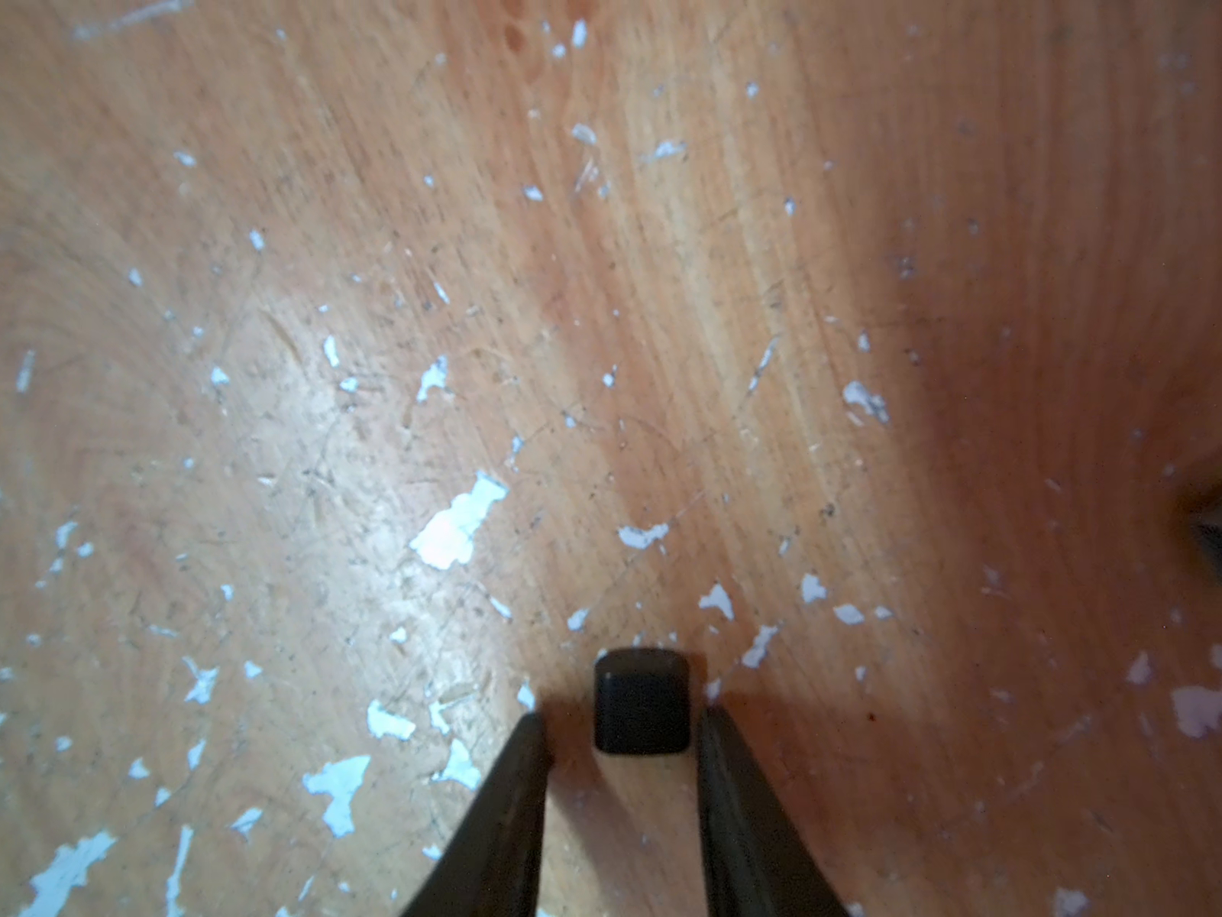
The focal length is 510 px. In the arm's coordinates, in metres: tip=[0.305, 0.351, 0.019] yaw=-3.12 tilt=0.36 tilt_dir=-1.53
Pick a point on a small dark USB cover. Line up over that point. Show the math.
Small dark USB cover: pixel (641, 701)
Going straight down, the gripper lands at: (629, 741)
Offset right in the image ≈ 0.002 m
Offset up in the image ≈ 0.008 m
Image right, in the arm's axes = (cos(yaw), sin(yaw)) = (cos(-3.12), sin(-3.12)) = (-1.000, -0.022)
Image up, in the arm's axes = (-sin(yaw), cos(yaw)) = (0.022, -1.000)
Move = offset right × image right + offset up × image up = 0.002 × (-1.000, -0.022) + 0.008 × (0.022, -1.000) = (-0.002, -0.008) m
New position = tip + move = (0.305, 0.351) + (-0.002, -0.008) = (0.303, 0.343) m
Length of the move = √((-0.002)² + (-0.008)²) = 0.008 m
Already lined up (within 0.02 m)? 0.008 < 0.02, so yes
